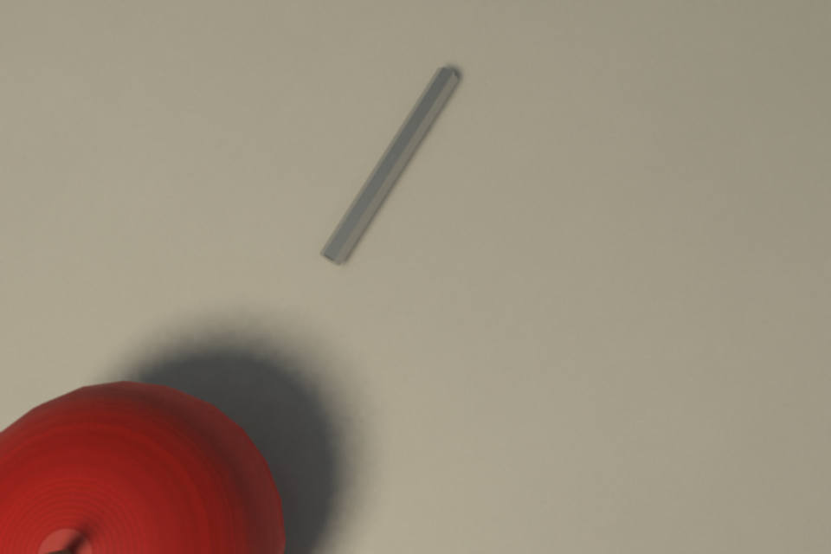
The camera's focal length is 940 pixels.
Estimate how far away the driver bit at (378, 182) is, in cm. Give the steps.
True size ≈ 5.4 cm
Opposite edges: (329, 260), (450, 70)
Apparent size = √((450 - 329)² + (260 - 70)²) = 225 px
Distance = focal length × true size / apparent size = 940 × 5.4 / 225 = 22.6 cm
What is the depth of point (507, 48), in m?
0.23
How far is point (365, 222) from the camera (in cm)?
21.8
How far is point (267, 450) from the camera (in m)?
0.21
